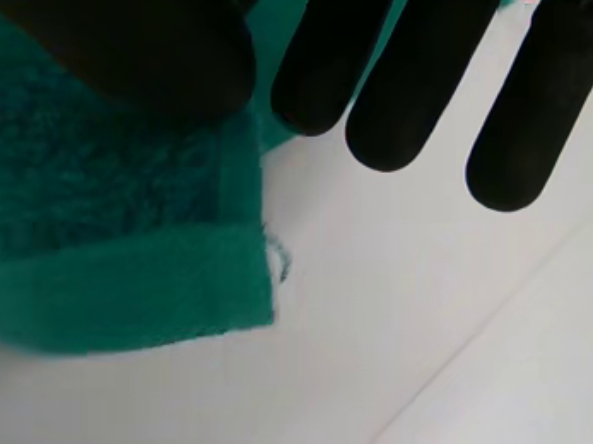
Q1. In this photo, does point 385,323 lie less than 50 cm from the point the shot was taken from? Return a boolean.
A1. true

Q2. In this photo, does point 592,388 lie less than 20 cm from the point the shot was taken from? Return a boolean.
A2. false

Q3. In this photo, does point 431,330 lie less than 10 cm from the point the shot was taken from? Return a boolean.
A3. false

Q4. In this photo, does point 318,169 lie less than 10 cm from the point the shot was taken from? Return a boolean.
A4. false

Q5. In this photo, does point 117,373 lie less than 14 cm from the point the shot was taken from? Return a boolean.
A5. false

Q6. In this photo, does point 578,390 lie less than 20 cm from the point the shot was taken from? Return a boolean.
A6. false

